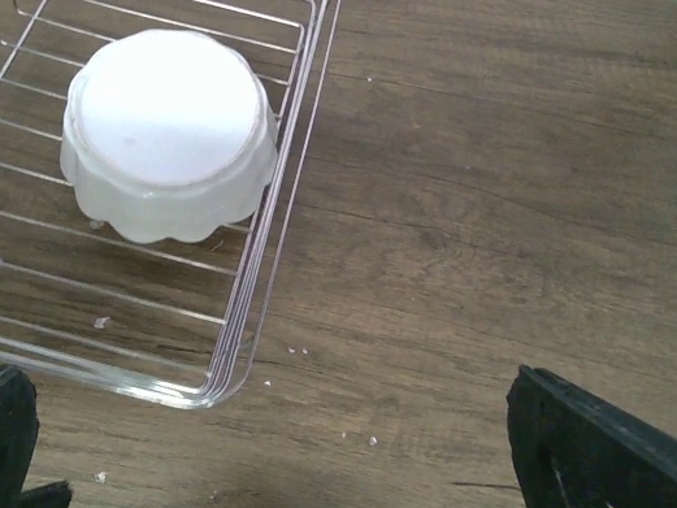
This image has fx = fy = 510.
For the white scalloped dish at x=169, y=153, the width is 12.3 centimetres.
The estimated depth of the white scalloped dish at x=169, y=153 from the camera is 28.1 centimetres.
